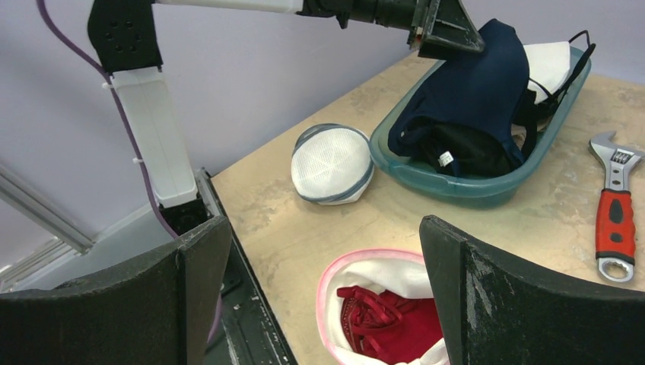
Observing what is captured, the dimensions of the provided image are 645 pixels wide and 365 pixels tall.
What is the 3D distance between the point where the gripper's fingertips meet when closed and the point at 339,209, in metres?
0.43

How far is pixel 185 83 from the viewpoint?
70.0cm

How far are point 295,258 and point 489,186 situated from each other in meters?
0.30

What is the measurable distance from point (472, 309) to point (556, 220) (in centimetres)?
42.4

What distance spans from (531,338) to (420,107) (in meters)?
0.48

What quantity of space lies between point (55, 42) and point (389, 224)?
0.65 metres

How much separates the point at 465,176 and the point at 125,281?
50.0 cm

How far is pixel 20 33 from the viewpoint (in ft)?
1.77

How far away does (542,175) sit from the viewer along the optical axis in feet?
1.60

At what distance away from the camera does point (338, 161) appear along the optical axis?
60.6 centimetres

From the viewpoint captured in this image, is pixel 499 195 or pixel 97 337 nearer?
pixel 97 337

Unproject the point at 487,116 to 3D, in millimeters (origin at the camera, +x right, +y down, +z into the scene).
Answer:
(220, -99, 454)

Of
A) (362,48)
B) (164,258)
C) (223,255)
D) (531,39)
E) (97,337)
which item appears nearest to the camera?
(97,337)

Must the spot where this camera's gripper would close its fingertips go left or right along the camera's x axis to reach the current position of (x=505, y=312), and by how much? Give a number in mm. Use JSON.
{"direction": "right", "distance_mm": 44}

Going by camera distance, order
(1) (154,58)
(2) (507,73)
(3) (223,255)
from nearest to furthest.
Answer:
(3) (223,255), (1) (154,58), (2) (507,73)

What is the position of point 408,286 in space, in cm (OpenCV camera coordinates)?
(9.1, 11.2, 37.6)

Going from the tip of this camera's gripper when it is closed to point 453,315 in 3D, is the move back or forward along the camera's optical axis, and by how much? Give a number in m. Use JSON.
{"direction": "back", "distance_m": 0.038}

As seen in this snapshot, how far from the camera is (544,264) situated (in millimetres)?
399

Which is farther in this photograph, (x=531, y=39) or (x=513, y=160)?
(x=531, y=39)

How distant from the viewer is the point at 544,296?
6.5 cm

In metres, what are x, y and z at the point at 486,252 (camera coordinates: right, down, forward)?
(0.047, 0.019, 0.097)

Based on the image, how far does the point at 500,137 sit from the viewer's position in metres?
0.45

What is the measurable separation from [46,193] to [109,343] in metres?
0.81

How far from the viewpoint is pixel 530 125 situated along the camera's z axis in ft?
1.67

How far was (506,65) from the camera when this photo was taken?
1.425 ft

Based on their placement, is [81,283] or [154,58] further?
[154,58]

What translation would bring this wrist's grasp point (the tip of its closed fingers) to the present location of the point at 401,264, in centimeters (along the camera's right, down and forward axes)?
(8.6, 7.3, 23.3)
